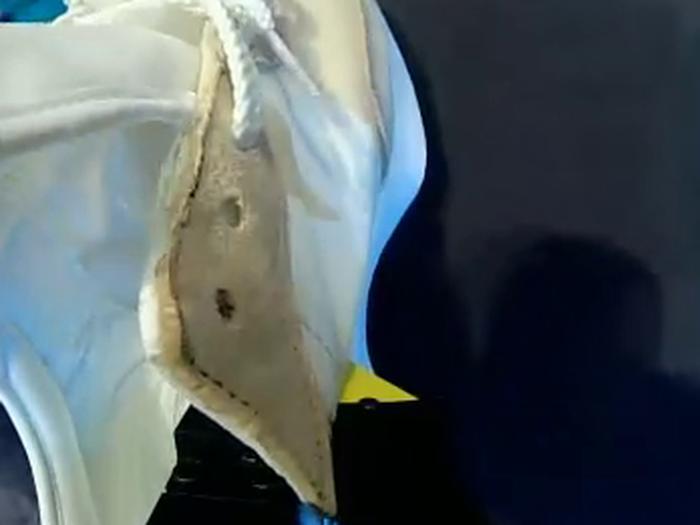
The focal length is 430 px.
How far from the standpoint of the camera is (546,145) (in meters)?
0.160

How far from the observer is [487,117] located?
0.555ft

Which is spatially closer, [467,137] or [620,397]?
[620,397]

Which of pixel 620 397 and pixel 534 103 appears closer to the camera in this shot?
pixel 620 397

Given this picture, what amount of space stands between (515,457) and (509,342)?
49 millimetres

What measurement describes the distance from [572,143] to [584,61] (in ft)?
0.137

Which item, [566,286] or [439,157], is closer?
[566,286]

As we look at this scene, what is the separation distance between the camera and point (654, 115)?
0.141 meters

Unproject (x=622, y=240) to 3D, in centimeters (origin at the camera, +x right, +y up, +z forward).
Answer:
(11.0, 0.5, 14.5)

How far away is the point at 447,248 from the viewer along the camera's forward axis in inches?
6.73

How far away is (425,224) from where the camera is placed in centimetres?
17.5

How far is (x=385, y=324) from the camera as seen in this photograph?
17.8 cm

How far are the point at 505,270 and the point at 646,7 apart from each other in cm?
15.2

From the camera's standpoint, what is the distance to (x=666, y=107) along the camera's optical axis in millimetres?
139

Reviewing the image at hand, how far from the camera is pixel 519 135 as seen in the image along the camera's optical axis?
164 millimetres

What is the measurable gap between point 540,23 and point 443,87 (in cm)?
6.0

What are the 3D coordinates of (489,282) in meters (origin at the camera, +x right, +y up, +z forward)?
(0.056, -0.009, 0.164)

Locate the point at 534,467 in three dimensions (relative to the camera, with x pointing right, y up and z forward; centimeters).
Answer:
(7.6, -8.6, 14.8)

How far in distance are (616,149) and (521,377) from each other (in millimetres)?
100

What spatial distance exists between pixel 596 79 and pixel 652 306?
100mm

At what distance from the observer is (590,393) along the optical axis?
0.144 m
